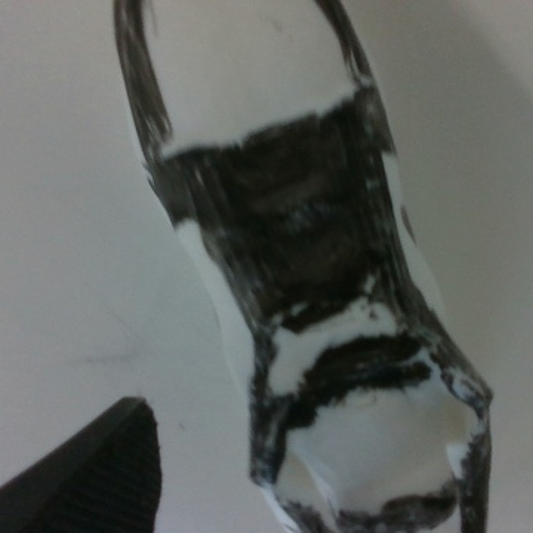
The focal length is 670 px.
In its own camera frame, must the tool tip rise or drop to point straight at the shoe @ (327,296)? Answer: up
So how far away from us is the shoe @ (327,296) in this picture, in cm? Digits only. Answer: 11.1
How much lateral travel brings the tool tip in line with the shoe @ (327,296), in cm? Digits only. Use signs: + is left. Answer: 0.6
